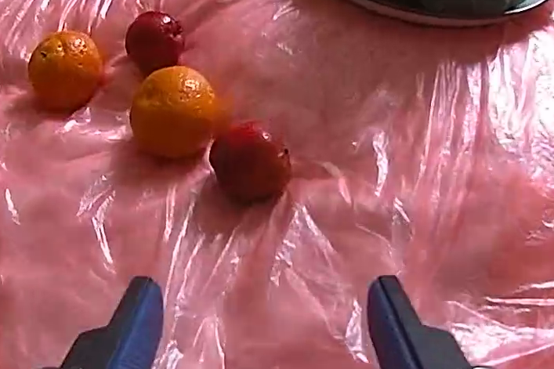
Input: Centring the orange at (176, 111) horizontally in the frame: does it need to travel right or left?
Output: right
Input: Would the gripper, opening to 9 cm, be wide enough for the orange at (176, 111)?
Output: yes
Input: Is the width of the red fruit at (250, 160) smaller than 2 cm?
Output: no
